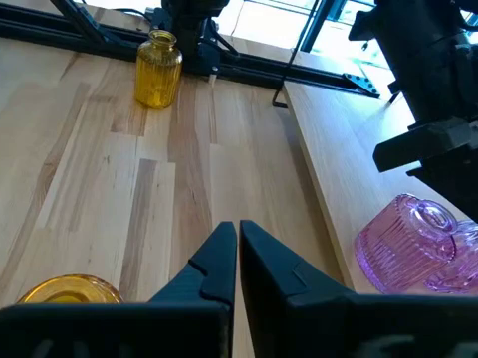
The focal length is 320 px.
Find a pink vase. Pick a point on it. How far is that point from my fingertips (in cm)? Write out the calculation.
Where the fingertips would meet: pixel (237, 234), depth ≈ 10.9 cm
Pink vase: pixel (404, 244), depth ≈ 26.2 cm
Forward = object depth - fingertip depth = 26.2 - 10.9 = 15.3 cm
Right of the fingertips ≈ 15.2 cm
Down from the fingertips ≈ 3.5 cm
Straight-line distance = √(forward² + right² + down²) = √(15.3² + 15.2² + 3.5²) = 21.8 cm
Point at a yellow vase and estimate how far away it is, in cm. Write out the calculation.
Pixel: (158, 61)
Edges: (156, 108), (161, 30)
Size in pixels = √((161 - 156)² + (108 - 30)²) = 78 px
True size ≈ 10.2 cm
Depth = focal length × true size / size in pixels = 320 × 10.2 / 78 = 41.8 cm
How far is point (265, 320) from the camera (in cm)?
7.0
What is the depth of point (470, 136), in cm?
21.7
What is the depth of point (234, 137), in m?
0.465
